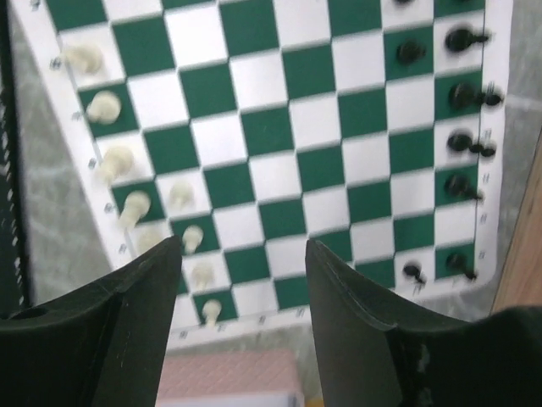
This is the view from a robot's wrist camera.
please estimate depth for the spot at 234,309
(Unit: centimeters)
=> 33.6
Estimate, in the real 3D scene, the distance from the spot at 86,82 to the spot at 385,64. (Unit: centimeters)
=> 21.6
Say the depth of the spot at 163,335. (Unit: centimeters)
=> 11.9
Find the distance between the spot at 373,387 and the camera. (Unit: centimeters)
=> 6.5
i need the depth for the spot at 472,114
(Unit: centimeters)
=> 29.2
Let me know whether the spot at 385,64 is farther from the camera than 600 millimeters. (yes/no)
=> no
